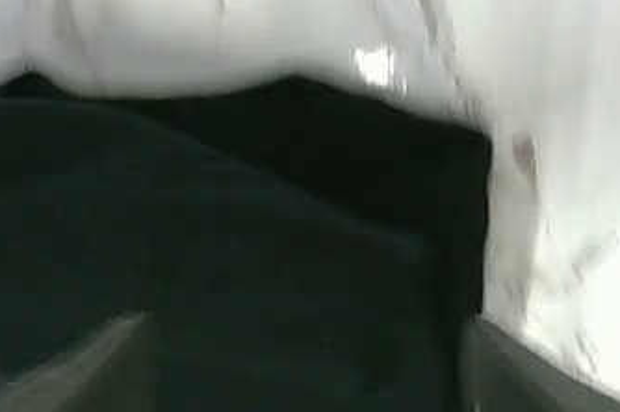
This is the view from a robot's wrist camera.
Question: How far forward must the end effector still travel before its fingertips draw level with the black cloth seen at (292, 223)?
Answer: about 7.8cm

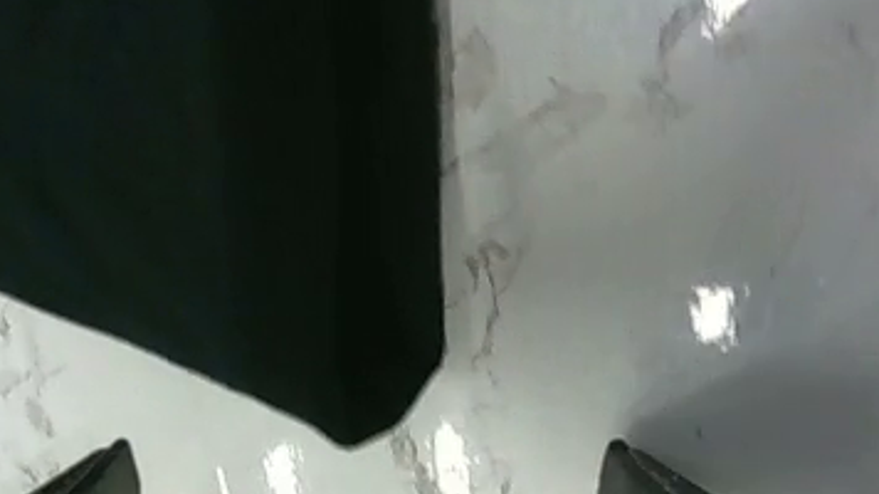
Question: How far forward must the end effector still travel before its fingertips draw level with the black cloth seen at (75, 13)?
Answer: about 7.7cm

